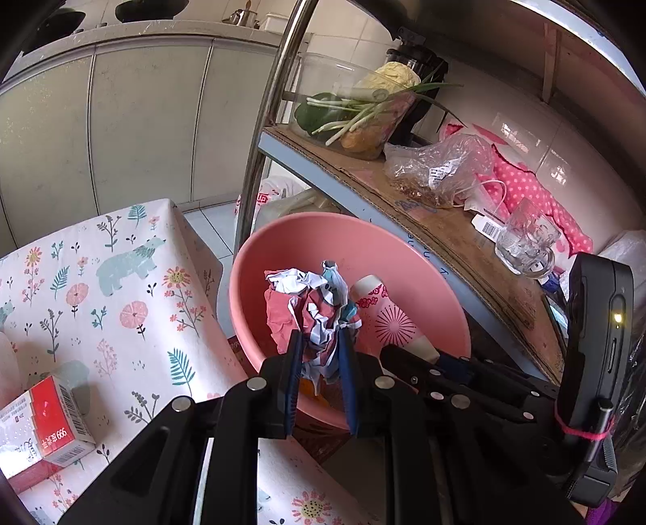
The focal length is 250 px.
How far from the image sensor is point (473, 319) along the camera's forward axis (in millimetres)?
259

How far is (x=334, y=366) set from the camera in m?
0.121

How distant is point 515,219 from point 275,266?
0.316 m

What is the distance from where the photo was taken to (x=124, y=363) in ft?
0.359

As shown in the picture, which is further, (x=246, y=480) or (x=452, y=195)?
(x=452, y=195)

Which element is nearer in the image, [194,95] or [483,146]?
[483,146]

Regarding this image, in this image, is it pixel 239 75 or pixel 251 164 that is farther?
pixel 239 75

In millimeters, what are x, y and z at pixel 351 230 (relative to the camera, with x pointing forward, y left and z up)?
(284, -35, 51)

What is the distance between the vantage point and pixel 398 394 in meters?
0.071

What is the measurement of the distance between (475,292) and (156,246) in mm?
316

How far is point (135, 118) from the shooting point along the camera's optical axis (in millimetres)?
495

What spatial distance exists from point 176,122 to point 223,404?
2.939 ft

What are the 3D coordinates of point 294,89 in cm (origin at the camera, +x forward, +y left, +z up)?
(37.6, 5.0, 35.1)

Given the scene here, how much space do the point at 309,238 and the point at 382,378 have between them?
210 mm

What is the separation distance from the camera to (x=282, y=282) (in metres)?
0.131

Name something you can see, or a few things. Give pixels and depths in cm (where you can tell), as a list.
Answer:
- plastic bag [440, 170]: 26.8 cm
- squashed pink-and-white paper cup [384, 315]
- tablecloth [121, 283]: 14.0 cm
- pink plastic basin [404, 259]: 28.3 cm
- glass mug [525, 242]
- red-and-white medicine box [45, 424]

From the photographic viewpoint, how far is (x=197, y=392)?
0.375 feet

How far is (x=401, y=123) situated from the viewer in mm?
411
